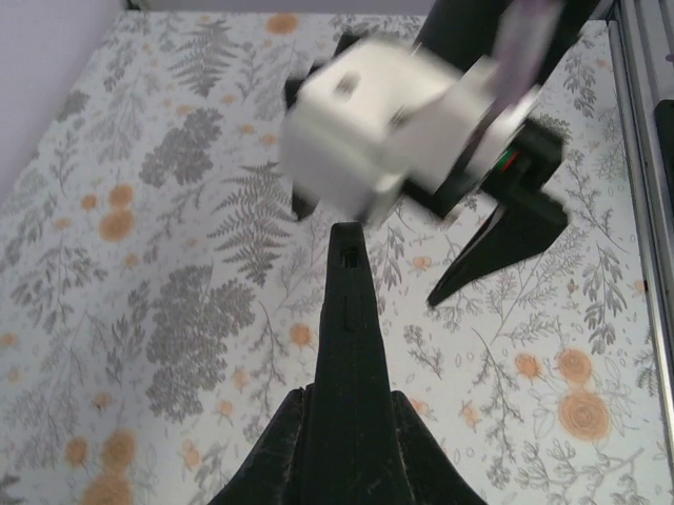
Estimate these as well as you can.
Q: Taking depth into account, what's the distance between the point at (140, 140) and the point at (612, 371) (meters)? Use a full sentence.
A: The segment joining the point at (140, 140) and the point at (612, 371) has a length of 0.566 m.
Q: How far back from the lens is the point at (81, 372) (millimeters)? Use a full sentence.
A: The camera sees the point at (81, 372) at a depth of 432 mm.
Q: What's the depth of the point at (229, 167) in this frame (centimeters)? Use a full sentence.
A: The z-distance from the camera to the point at (229, 167) is 53.1 cm.
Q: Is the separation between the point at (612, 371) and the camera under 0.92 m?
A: Yes.
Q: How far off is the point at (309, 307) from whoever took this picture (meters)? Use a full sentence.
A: In this image, the depth of the point at (309, 307) is roughly 0.440 m.
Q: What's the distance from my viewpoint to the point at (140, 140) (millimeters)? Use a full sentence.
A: The range from the camera to the point at (140, 140) is 566 mm.
